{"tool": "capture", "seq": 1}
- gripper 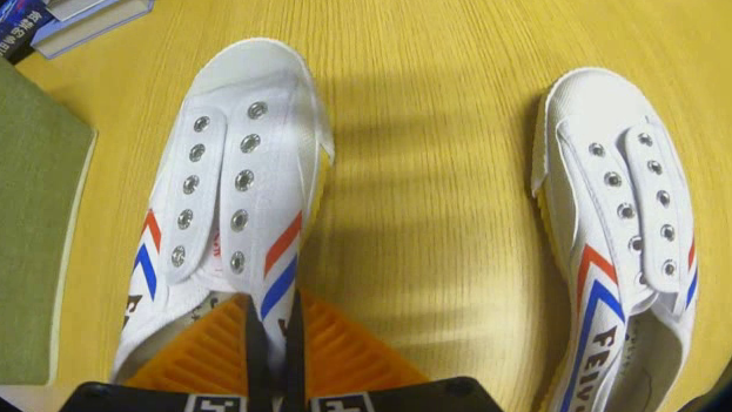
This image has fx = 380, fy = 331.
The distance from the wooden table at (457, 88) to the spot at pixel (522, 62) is 5.3 centimeters.
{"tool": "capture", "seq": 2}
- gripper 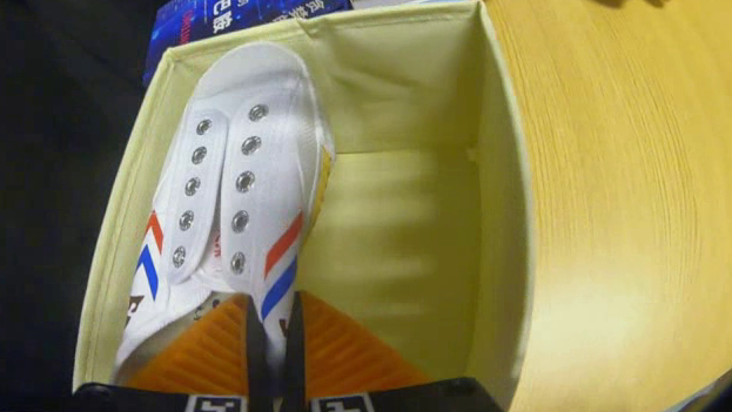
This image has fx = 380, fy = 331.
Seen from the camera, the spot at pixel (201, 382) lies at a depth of 8.6 centimeters.
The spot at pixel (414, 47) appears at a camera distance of 20.0 centimeters.
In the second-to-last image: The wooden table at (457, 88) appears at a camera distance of 22.4 centimeters.
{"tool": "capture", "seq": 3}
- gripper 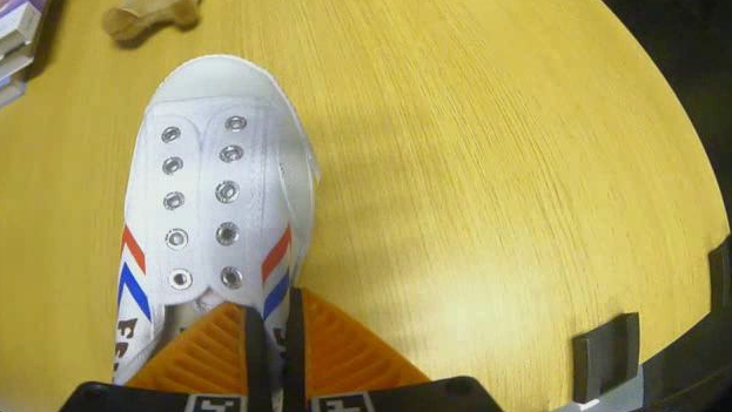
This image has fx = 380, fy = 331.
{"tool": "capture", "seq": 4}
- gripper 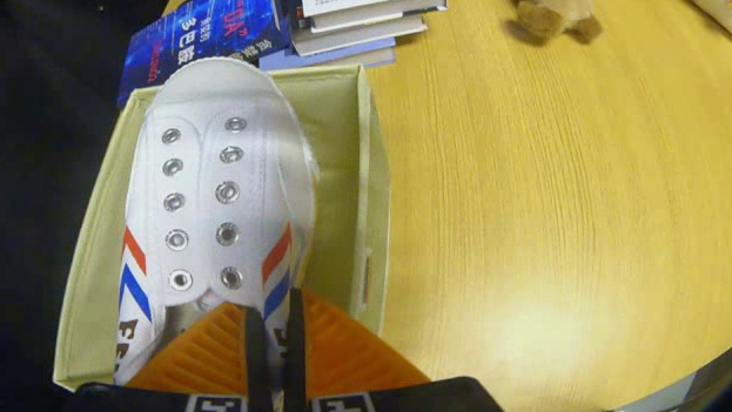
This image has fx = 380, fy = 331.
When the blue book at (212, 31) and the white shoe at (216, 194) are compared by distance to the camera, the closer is the white shoe.
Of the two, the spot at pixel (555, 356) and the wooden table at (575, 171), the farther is the wooden table at (575, 171).
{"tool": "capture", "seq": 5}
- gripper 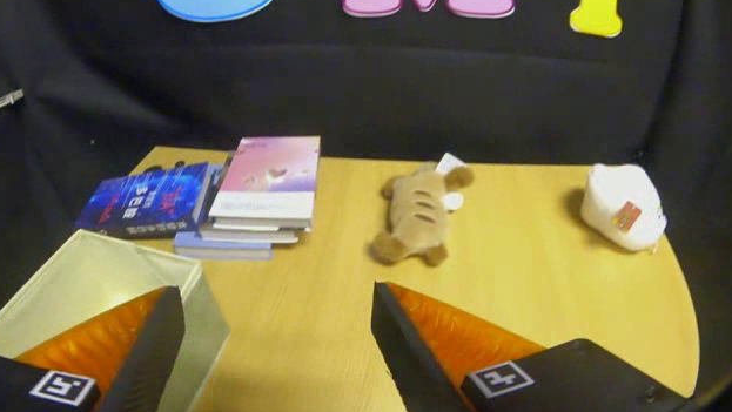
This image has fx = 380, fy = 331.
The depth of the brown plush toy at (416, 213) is 60.5 centimeters.
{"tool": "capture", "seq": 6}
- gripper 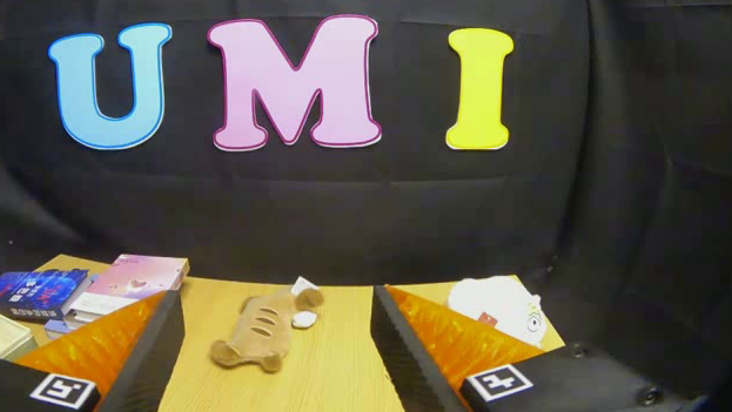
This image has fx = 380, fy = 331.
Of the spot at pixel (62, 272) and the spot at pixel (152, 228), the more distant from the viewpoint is the spot at pixel (152, 228).
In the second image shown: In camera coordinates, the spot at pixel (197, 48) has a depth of 20.1 centimeters.
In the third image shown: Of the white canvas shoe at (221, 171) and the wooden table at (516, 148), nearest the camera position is the white canvas shoe.
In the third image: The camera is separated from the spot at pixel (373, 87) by 30.9 centimeters.
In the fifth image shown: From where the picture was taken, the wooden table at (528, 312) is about 51.3 centimeters away.
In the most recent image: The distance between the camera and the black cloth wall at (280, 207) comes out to 83.3 centimeters.
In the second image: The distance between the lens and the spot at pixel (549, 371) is 24.0 centimeters.
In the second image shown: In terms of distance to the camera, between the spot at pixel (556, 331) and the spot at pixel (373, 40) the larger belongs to the spot at pixel (556, 331).
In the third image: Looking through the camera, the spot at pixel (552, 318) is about 23.2 centimeters away.
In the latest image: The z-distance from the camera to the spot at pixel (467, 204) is 88.9 centimeters.
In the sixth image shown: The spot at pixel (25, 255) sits 83.1 centimeters from the camera.
